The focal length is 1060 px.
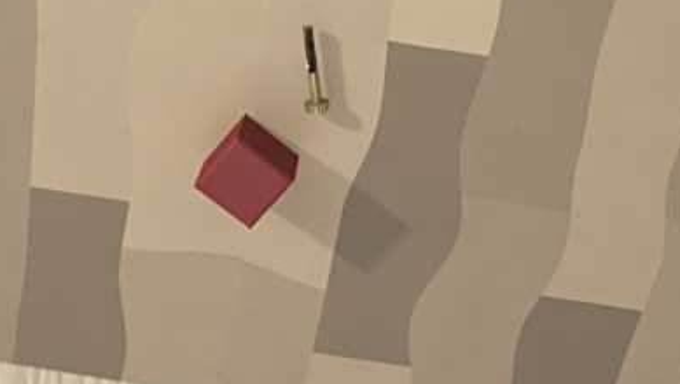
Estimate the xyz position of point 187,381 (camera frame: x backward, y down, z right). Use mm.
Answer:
(-471, 85, -67)

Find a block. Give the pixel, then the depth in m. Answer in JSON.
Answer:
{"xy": [247, 171], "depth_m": 0.399}

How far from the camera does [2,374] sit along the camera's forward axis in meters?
0.476

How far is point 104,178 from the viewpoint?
43.3 cm

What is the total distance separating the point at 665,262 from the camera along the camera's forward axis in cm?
43.6

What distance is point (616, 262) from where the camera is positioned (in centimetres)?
43.7

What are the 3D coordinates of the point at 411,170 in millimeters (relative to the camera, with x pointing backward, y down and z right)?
(-425, -9, 29)

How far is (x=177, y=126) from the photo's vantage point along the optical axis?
0.422m

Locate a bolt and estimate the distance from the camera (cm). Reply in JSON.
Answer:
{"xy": [317, 98], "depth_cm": 40.7}

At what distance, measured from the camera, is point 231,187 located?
0.402 meters

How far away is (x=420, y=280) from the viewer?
17.52 inches

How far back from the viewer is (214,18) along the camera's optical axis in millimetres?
404
